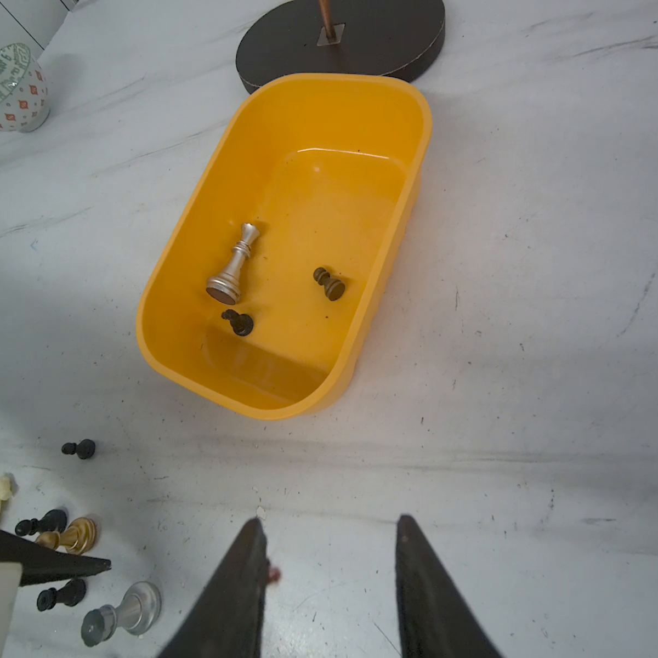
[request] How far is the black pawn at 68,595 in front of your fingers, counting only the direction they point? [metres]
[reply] Something like 0.10 m.
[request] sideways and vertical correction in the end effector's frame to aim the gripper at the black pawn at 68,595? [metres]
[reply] Go 0.19 m left and 0.20 m down.
